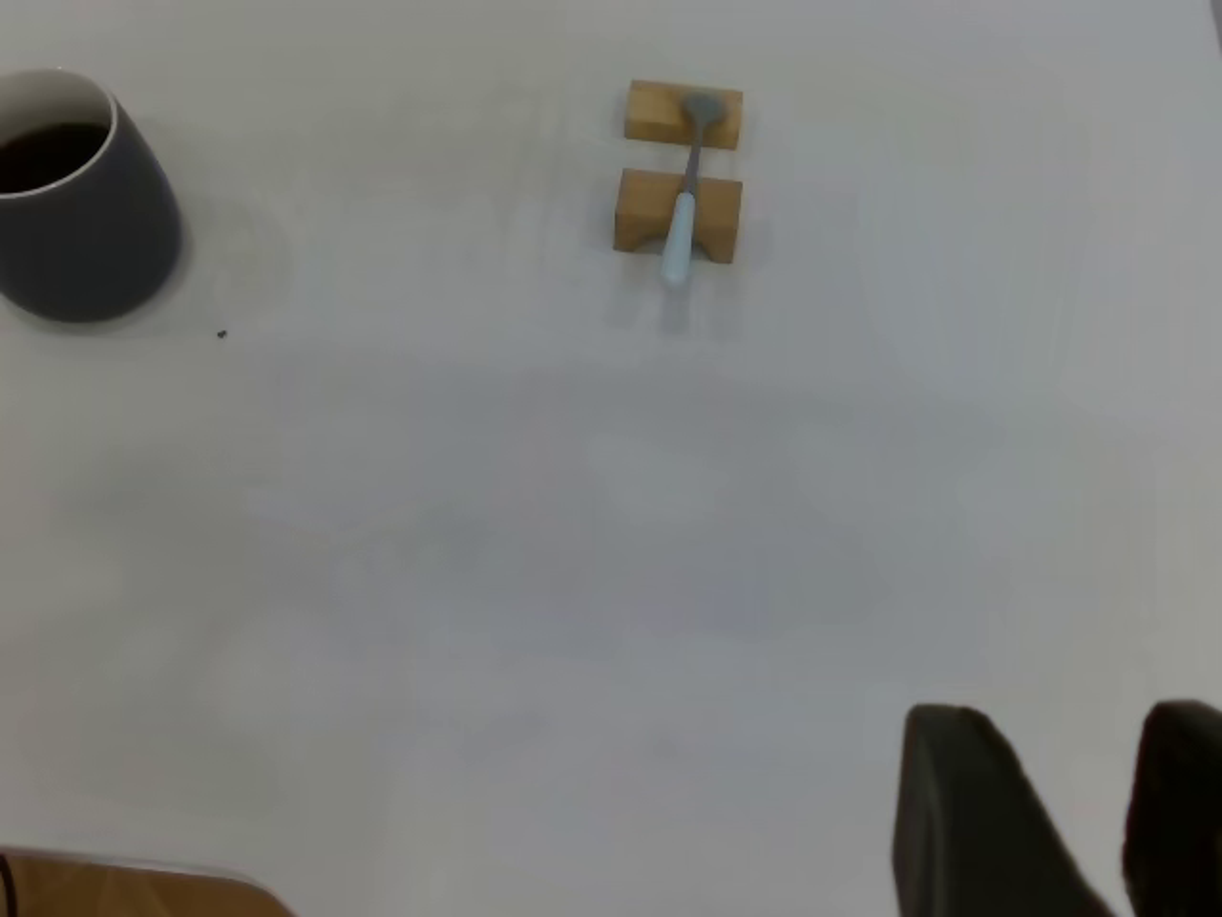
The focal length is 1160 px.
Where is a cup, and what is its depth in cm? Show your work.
Position in the image: (90, 228)
Edges: (90, 81), (90, 321)
Span in the image = 321 - 81 = 240 px
Physical span ≈ 10.7 cm
Depth = focal length × physical span / span in the image = 1160 × 10.7 / 240 = 51.7 cm
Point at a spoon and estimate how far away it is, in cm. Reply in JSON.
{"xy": [707, 109], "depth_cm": 60.8}
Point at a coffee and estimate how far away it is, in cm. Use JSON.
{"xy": [48, 153], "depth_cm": 53.6}
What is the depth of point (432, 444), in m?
0.53
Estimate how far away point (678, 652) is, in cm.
48.6
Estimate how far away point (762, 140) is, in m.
0.62
